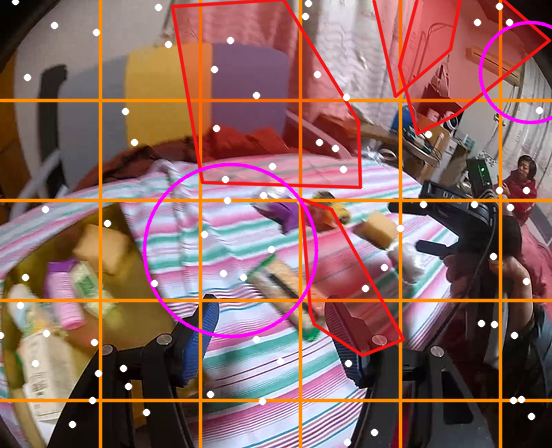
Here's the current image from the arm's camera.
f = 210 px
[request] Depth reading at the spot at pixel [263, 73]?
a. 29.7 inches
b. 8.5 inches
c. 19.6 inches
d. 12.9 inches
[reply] a
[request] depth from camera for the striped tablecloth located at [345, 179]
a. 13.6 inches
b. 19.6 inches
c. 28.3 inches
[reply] b
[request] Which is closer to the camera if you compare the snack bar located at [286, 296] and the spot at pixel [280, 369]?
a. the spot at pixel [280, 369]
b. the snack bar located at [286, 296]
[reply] a
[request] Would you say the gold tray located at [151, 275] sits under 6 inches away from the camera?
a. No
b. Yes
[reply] a
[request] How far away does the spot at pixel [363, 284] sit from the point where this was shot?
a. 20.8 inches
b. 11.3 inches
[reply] b
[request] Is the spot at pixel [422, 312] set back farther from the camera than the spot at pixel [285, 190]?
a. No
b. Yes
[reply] a
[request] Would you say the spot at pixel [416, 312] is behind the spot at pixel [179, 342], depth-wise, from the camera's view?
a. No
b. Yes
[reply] b
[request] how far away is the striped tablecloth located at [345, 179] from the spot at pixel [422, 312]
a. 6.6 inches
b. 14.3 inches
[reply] b
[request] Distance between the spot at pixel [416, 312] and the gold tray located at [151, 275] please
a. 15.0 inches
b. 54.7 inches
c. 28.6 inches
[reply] a
